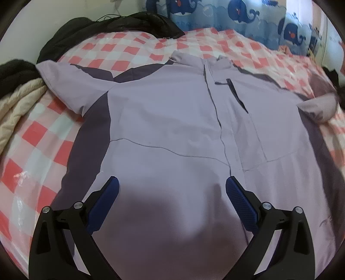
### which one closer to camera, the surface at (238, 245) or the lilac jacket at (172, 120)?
The surface at (238, 245).

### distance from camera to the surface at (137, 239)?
4.1 inches.

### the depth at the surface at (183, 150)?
6.7 inches.

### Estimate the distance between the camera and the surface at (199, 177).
5.8 inches.

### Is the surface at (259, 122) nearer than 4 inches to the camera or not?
No.

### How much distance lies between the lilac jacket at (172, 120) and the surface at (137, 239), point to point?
6.4 inches.

